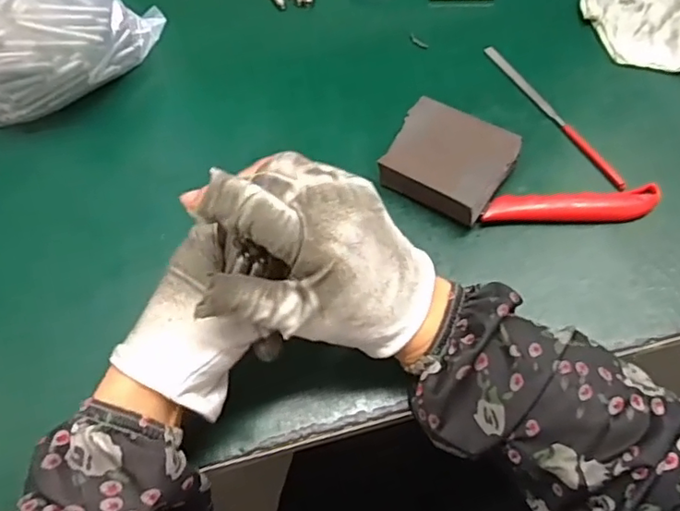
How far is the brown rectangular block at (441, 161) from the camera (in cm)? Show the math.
Endpoints: (395, 135), (500, 187)
Physical span ≈ 8.1 cm
Apparent span = √((500 - 395)² + (187 - 135)²) = 117 px
Focal length ≈ 570 px
Distance = focal length · physical span / apparent span = 570 · 8.1 / 117 = 39.5 cm
